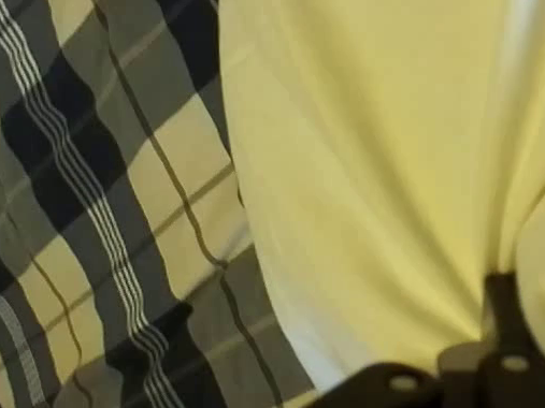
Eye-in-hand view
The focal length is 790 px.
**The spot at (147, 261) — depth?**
~35.1 inches

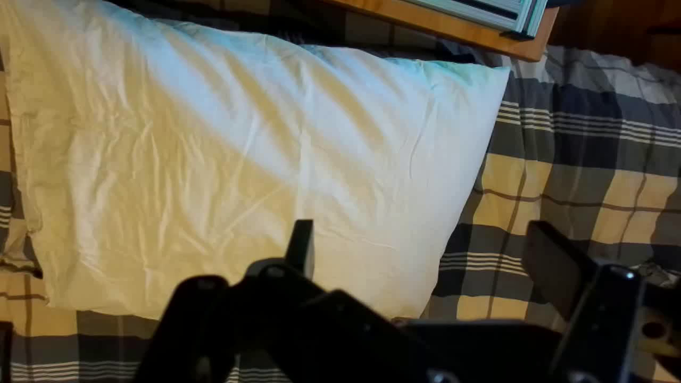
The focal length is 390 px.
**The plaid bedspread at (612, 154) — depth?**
~27.3 inches

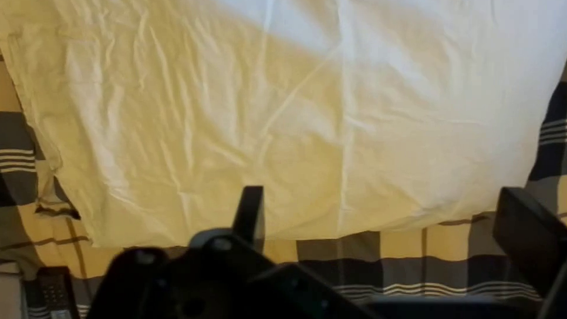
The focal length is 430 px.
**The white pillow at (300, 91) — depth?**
~15.7 inches

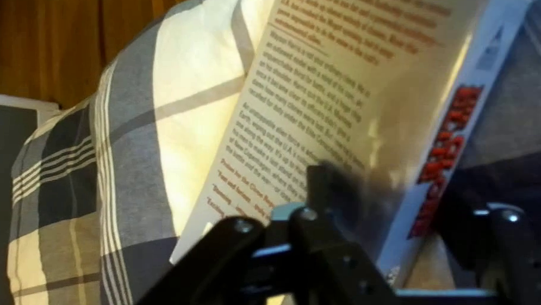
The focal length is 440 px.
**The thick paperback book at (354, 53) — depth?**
~6.3 inches

